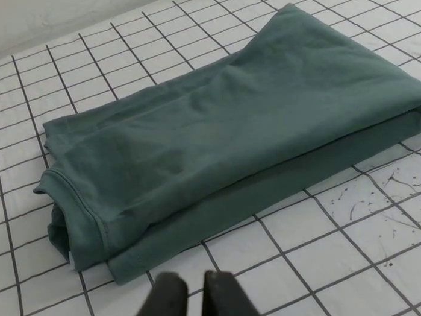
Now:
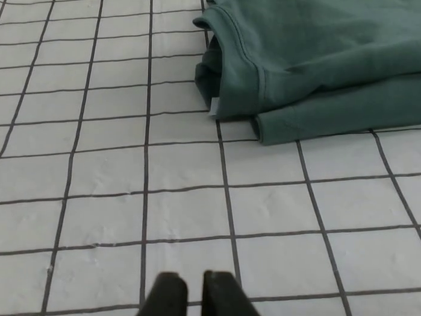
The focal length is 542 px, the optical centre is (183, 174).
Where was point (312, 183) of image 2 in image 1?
hidden
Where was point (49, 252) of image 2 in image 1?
out of view
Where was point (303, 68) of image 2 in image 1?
[133, 210]
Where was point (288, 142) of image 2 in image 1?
[139, 275]
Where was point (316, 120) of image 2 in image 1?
[155, 251]
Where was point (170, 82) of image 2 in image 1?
[30, 242]
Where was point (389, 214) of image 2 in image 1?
out of view
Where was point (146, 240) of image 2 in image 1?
out of view
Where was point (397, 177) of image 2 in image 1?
hidden
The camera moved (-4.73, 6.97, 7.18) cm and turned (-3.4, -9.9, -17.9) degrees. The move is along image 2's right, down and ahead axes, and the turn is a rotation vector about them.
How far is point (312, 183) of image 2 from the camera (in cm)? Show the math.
Match in image 1: hidden, so can't triangulate
Estimated depth ≈ 32.1 cm
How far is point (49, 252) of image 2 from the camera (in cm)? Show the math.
Match in image 1: out of view, so can't triangulate
Estimated depth ≈ 29.4 cm
